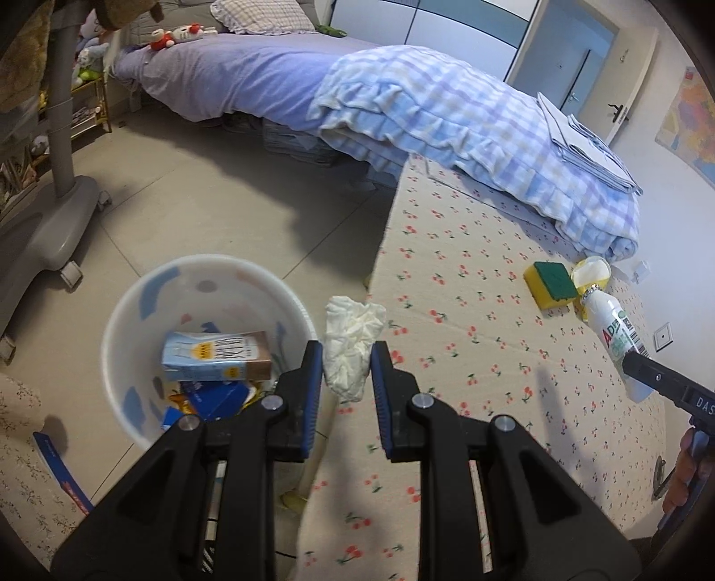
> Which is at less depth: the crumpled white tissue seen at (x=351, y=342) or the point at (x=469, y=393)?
Closer: the crumpled white tissue seen at (x=351, y=342)
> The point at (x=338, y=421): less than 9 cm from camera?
No
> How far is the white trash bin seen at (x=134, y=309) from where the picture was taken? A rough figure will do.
Somewhere near 19 cm.
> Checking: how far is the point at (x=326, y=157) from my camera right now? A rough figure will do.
Roughly 87 cm.
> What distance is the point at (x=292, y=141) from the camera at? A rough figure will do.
I'd estimate 82 cm.
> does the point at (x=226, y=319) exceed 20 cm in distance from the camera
Yes
